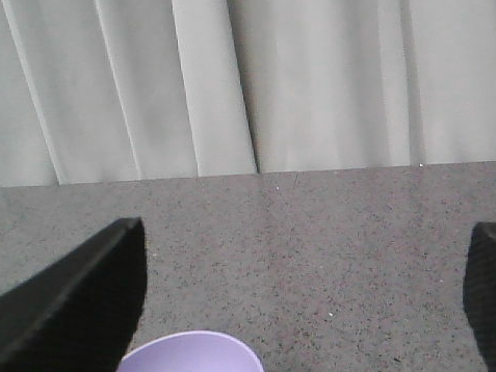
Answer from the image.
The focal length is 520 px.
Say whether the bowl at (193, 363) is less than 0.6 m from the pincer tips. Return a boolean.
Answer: true
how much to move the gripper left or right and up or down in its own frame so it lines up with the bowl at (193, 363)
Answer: left: 0.091 m, then down: 0.256 m
